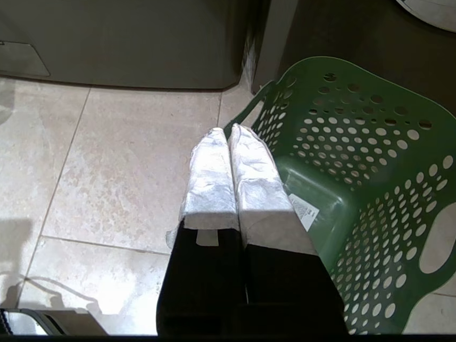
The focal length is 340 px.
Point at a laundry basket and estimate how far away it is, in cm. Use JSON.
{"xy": [367, 144], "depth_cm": 61.9}
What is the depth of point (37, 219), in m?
0.73
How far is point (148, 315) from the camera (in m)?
0.65
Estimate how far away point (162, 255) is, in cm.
70.0
